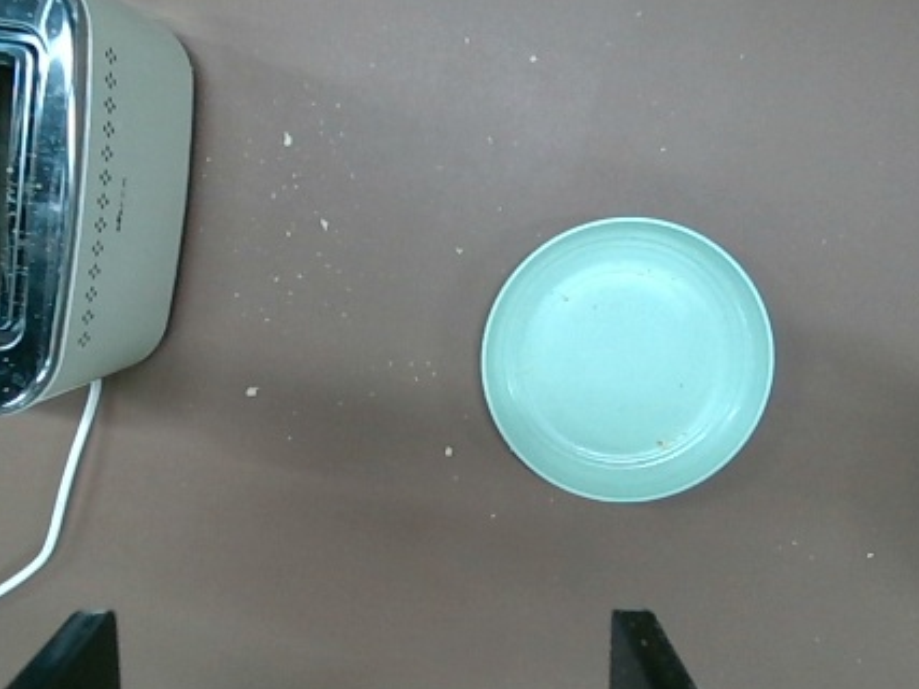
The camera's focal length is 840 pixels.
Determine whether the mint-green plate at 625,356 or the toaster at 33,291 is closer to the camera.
the toaster
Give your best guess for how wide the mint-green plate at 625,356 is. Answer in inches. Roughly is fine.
roughly 8 in
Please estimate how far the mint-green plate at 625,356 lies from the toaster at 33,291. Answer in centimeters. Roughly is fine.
roughly 38 cm
